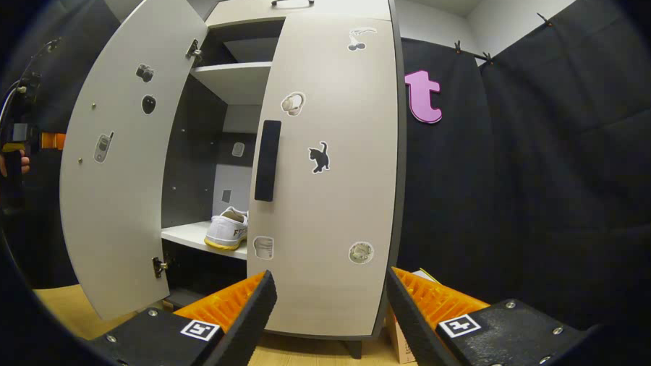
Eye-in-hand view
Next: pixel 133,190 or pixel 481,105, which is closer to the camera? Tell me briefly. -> It's pixel 133,190.
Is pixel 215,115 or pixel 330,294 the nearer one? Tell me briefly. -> Going with pixel 330,294.
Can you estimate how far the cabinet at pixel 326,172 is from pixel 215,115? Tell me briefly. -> Close to 496 millimeters.
